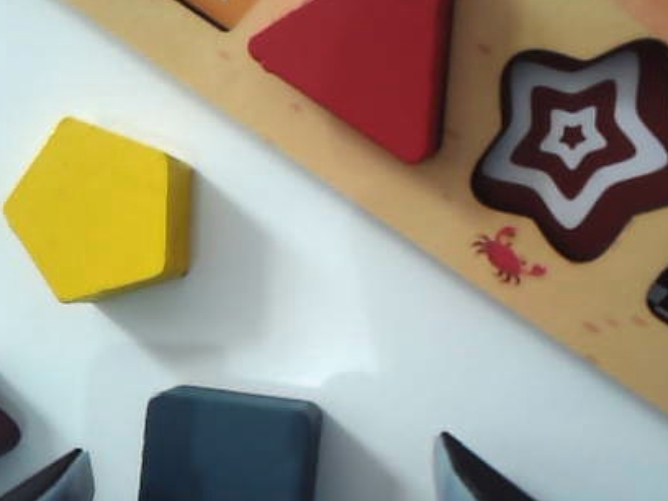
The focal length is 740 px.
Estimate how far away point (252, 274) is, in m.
0.15
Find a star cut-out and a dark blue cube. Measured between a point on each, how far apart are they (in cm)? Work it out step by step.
Star cut-out: pixel (634, 164), depth ≈ 11.9 cm
Dark blue cube: pixel (226, 488), depth ≈ 13.7 cm
Gap in the image plane ≈ 8.7 cm
Depth gap = 13.7 - 11.9 = 1.8 cm
Straight-line distance = √(gap in the image plane² + depth gap²) = √(8.7² + 1.8²) = 8.9 cm
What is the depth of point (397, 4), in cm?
11.4
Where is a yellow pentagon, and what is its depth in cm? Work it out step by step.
Pixel: (95, 210)
Opposite edges: (5, 208), (188, 211)
Apparent size = √((188 - 5)² + (211 - 208)²) = 183 px
Actual size ≈ 3.5 cm
Distance = focal length · actual size / apparent size = 740 · 3.5 / 183 = 14.2 cm
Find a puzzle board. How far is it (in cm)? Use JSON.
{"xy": [613, 0], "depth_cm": 11.0}
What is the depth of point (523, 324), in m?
0.13
